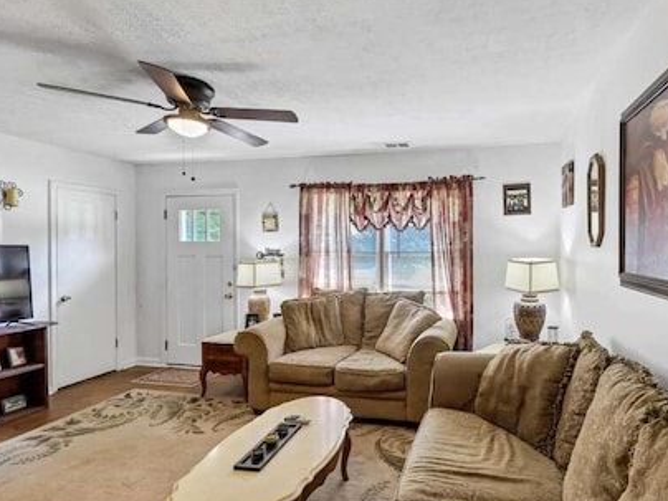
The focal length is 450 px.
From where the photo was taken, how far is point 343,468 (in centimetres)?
257

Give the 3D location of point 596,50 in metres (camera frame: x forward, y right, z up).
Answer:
(2.12, 1.33, 1.01)

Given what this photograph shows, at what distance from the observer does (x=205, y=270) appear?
17.5 feet

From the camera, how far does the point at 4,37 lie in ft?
7.64

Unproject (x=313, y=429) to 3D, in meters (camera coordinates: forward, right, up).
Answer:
(2.36, -0.09, -0.95)

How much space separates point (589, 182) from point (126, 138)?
384cm

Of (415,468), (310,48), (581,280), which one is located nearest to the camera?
(415,468)

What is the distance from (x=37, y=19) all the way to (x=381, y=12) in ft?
4.84

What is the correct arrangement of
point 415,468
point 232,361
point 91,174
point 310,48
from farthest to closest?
point 91,174
point 232,361
point 310,48
point 415,468

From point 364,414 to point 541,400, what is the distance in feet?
5.68

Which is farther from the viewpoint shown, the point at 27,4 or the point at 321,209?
the point at 321,209

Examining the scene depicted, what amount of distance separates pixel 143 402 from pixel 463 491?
133 inches

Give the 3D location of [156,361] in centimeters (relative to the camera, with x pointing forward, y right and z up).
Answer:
(552, -204, -132)

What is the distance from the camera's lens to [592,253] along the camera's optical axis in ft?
8.62

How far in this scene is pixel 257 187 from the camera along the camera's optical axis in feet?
16.8

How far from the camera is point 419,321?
3678 millimetres

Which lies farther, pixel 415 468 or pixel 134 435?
pixel 134 435

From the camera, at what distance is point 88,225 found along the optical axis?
16.7 feet

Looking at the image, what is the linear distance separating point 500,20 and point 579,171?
1619 mm

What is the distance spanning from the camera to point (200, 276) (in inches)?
211

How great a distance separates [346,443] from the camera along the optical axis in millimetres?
2605

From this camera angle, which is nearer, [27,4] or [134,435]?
[27,4]

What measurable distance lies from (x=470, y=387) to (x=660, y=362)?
38.4 inches
